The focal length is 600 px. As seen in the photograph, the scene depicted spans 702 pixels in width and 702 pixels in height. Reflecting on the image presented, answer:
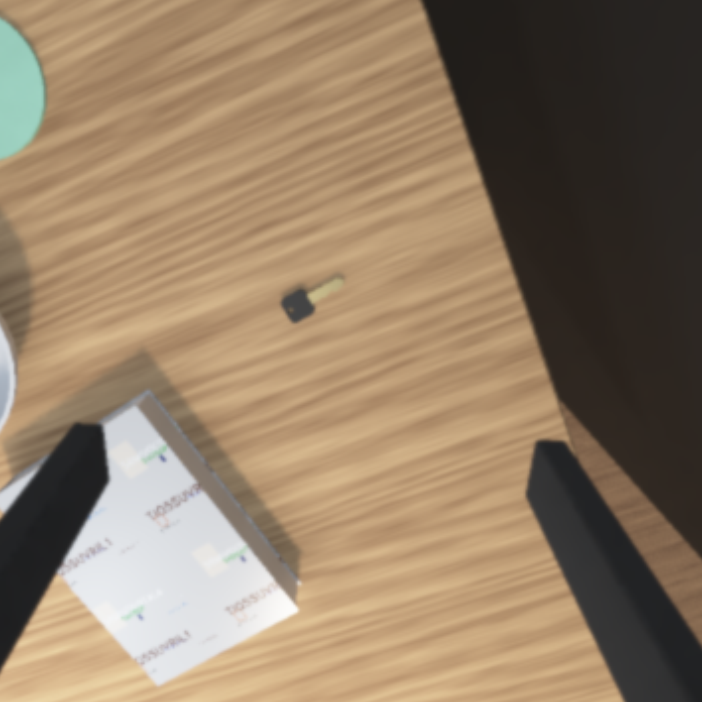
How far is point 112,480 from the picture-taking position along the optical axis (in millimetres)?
418

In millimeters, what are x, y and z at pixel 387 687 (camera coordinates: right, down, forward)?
(30, 280, 513)

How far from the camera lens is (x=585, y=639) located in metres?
0.499

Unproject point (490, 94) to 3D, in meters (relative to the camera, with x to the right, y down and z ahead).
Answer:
(0.173, -0.320, 0.738)

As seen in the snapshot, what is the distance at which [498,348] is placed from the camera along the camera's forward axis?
422 millimetres

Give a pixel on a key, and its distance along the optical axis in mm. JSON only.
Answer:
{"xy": [308, 300], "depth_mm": 406}

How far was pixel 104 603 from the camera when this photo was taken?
450 mm

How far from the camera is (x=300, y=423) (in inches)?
17.25

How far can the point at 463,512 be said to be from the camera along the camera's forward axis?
0.462 meters

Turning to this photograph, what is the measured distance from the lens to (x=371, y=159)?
38.1 cm

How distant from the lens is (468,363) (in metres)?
0.425

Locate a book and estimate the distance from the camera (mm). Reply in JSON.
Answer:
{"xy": [169, 550], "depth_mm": 436}
